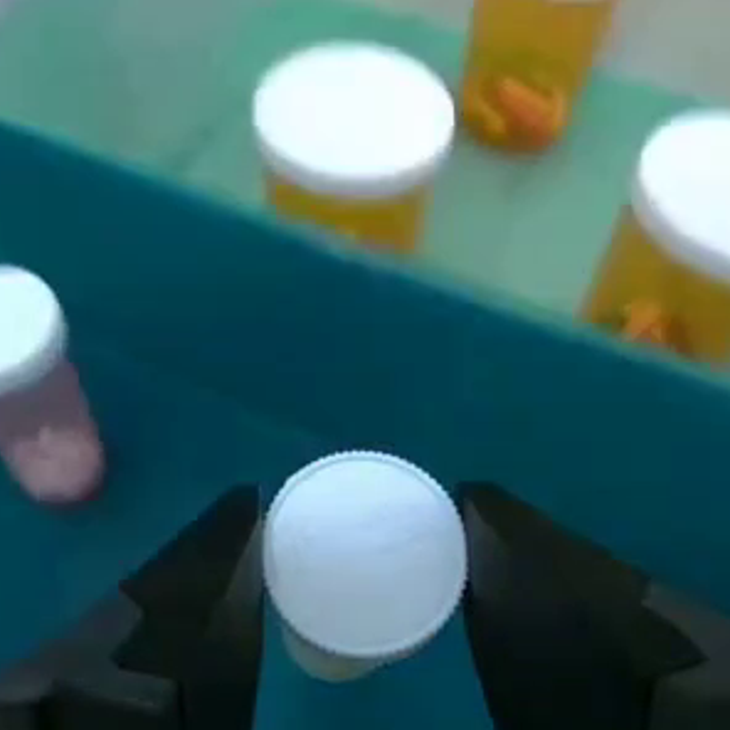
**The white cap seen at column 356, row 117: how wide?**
The true width of the white cap seen at column 356, row 117 is 46mm.

